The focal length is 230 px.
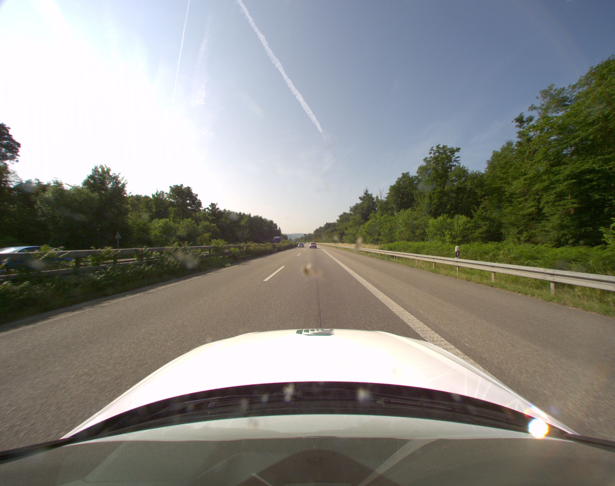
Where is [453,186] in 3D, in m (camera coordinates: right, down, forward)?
(31.64, -12.20, 51.49)

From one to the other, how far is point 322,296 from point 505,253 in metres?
7.42

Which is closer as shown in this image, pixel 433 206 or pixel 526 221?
pixel 526 221

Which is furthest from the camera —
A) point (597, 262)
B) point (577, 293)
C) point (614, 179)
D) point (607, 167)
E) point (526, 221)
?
point (526, 221)

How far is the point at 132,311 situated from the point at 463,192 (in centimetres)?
6442

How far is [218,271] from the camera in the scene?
12.9 metres

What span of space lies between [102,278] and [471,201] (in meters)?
61.5

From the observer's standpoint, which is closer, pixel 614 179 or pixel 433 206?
pixel 614 179

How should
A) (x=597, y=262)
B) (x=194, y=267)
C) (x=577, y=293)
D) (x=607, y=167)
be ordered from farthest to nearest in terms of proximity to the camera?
1. (x=607, y=167)
2. (x=194, y=267)
3. (x=597, y=262)
4. (x=577, y=293)

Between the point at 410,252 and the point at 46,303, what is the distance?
1853cm

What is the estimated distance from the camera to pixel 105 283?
23.2 ft

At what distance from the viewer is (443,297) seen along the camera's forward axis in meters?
6.24

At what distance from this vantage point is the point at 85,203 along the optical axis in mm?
29761

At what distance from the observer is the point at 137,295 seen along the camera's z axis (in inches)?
275

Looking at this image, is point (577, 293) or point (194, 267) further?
point (194, 267)

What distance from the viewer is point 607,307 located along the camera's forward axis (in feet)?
15.6

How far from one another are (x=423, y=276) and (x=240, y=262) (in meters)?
14.0

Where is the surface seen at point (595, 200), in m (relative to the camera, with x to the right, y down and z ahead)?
(22.25, -3.21, 18.05)

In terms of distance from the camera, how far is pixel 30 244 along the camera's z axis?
30913 mm

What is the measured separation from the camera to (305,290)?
7426 mm

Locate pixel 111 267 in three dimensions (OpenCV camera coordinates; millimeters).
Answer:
(-6623, 848, 7622)

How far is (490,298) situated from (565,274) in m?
1.74

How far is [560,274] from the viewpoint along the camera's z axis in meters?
5.84
